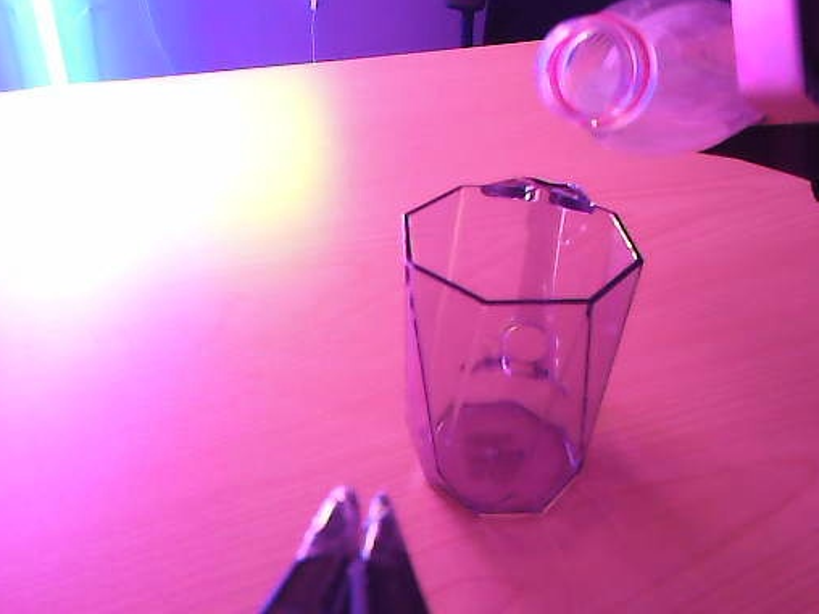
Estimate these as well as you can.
**What length does the mug have?
[a] 3 cm
[b] 13 cm
[c] 26 cm
[d] 6 cm**
b

**Compared to 5 cm, is the mug wider?
[a] No
[b] Yes**
b

**Can you estimate how far the bottle seen at (650,76) is from the mug seen at (519,340)?
[a] 5 cm
[b] 24 cm
[c] 15 cm
[d] 9 cm**
d

